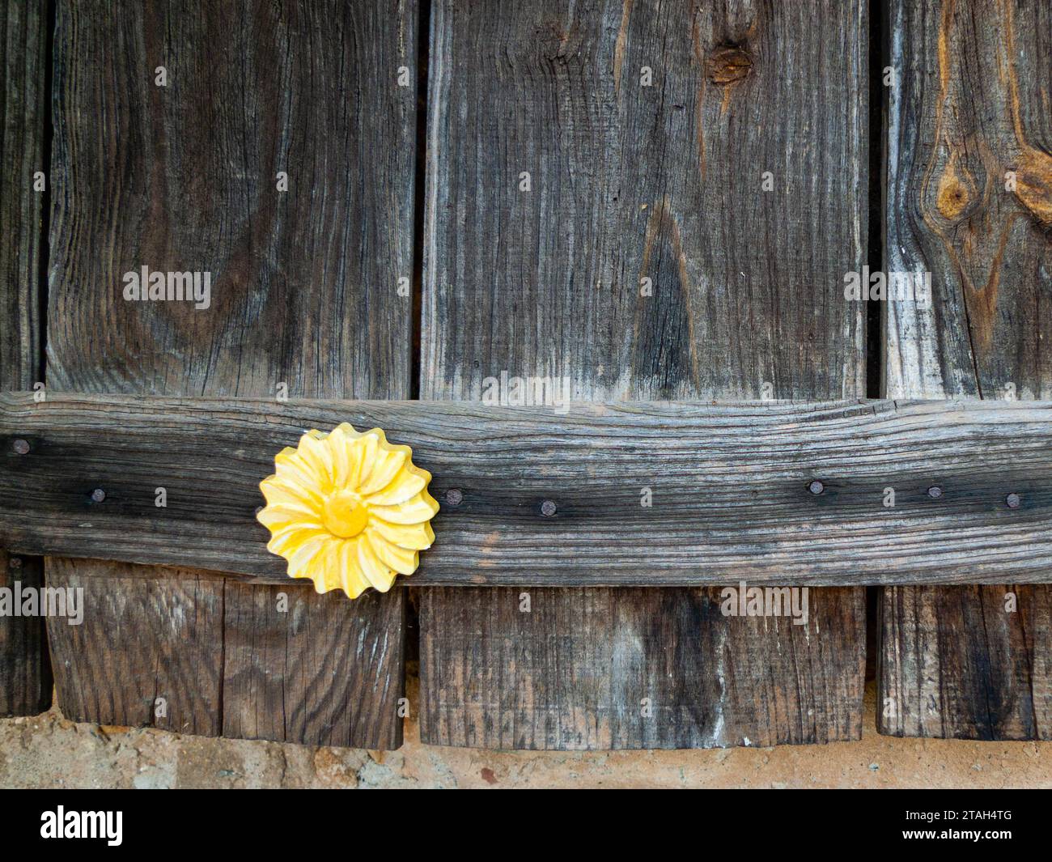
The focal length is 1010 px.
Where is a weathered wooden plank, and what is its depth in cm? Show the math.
Position in the image: (634, 669)
Opposite edges: (423, 660), (858, 673)
Size in pixels = √((858 - 423)² + (673 - 660)²) = 435 px
Real size ≈ 17.0 cm
Depth = focal length · real size / size in pixels = 1010 · 17.0 / 435 = 39.5 cm
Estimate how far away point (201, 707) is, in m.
0.399
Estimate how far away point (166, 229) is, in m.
0.396
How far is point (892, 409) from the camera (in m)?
0.374
